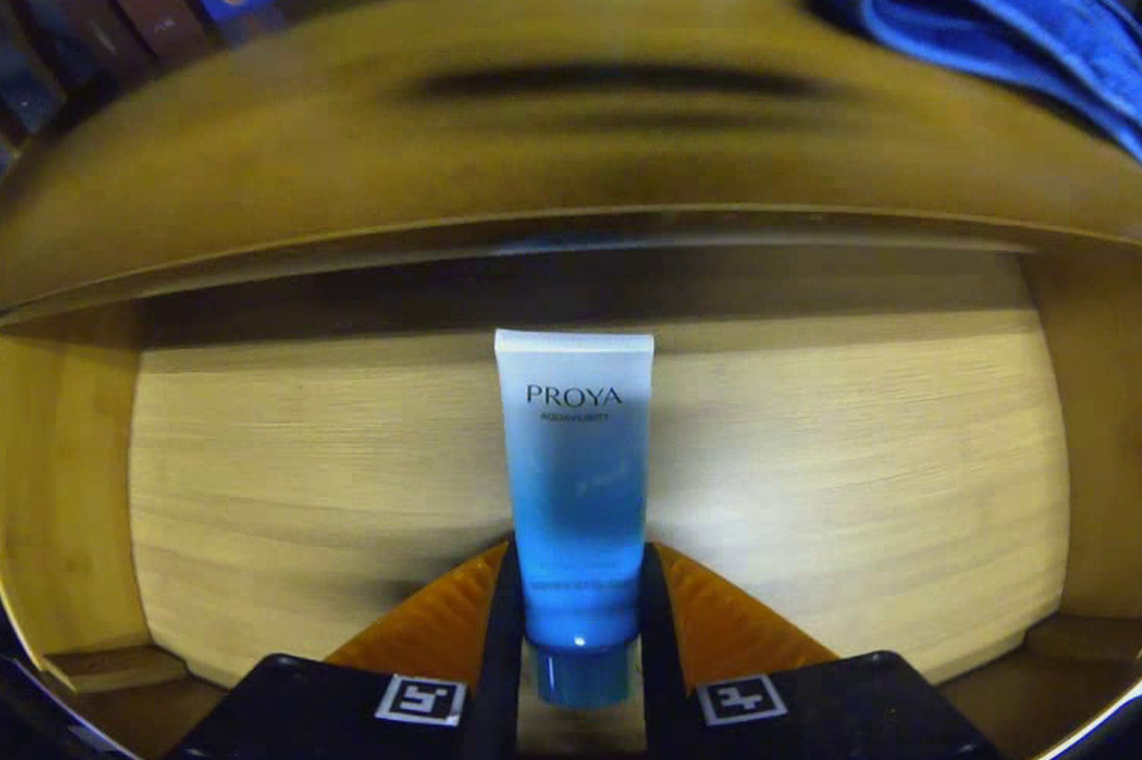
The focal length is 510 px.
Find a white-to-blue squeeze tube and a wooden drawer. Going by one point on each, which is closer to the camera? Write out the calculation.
White-to-blue squeeze tube: at (575, 476), depth ≈ 11.6 cm
Wooden drawer: at (282, 491), depth ≈ 17.9 cm
Depths: 11.6 < 17.9
Answer: white-to-blue squeeze tube
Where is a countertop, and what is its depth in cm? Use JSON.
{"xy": [513, 153], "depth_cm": 8.2}
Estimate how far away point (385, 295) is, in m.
0.200
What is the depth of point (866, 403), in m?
0.182
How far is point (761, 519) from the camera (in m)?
0.172
